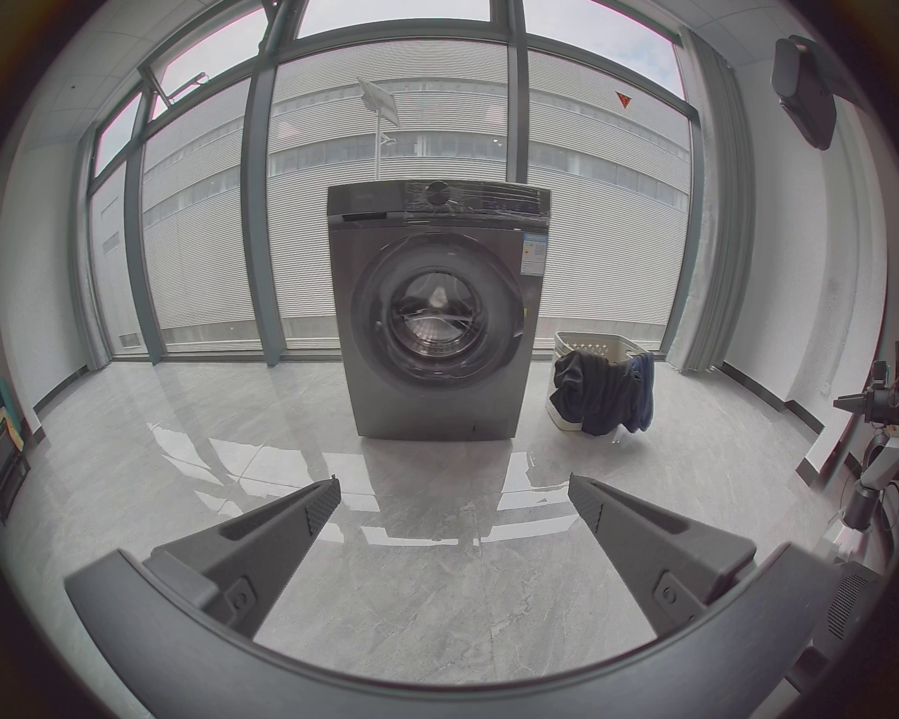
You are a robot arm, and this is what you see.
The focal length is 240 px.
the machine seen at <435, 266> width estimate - 570 mm
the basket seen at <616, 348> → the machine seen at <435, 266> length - 911 mm
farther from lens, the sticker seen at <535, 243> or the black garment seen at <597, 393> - the black garment
